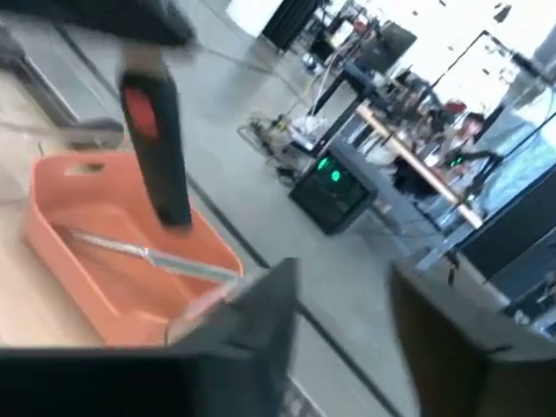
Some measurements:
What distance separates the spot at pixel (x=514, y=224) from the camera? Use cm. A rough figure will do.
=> The spot at pixel (x=514, y=224) sits about 411 cm away.
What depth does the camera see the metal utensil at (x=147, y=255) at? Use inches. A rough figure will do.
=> Roughly 16 in from the viewpoint.
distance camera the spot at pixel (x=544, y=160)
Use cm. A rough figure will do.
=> 378 cm or so.
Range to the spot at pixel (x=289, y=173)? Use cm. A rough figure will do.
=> Its depth is about 325 cm.
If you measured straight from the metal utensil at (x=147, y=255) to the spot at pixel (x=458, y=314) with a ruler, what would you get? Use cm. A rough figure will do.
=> ~38 cm
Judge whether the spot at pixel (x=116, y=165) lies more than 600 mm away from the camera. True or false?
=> false
